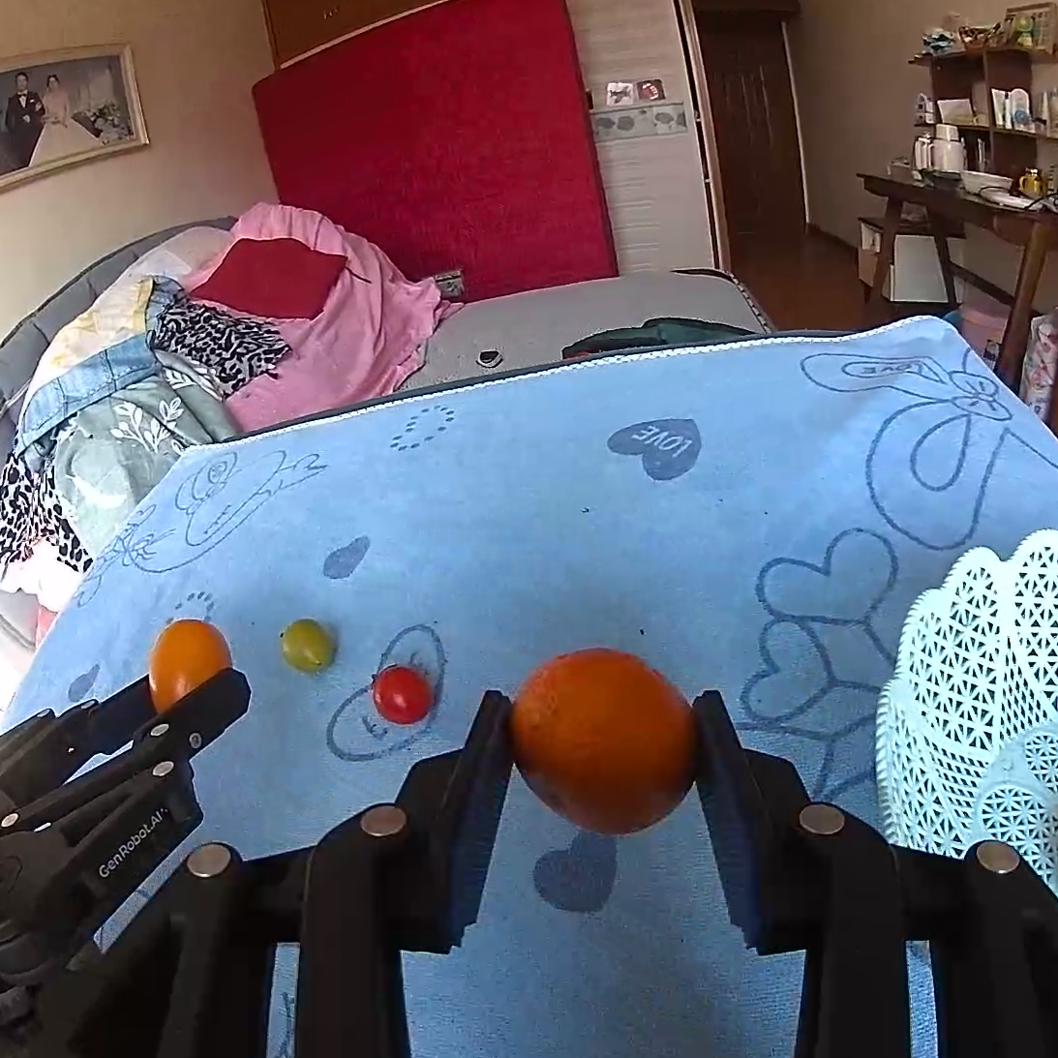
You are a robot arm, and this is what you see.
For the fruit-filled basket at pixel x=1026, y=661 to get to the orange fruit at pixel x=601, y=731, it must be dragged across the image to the left.
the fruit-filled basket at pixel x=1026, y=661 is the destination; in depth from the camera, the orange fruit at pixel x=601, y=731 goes farther
